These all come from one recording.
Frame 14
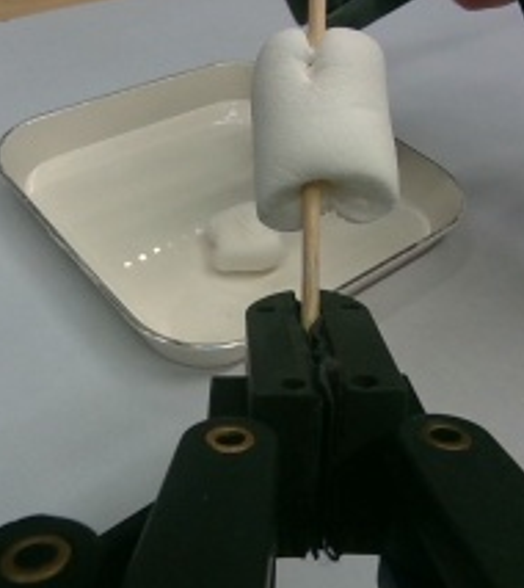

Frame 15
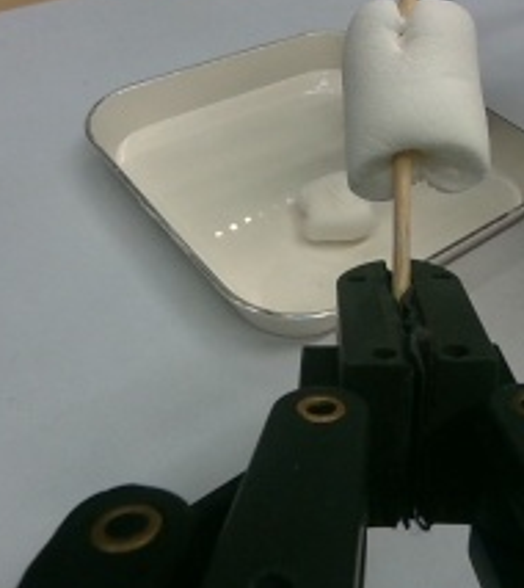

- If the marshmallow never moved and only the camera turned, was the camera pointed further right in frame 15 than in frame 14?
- no
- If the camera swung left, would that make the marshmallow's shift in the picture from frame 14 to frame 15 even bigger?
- yes
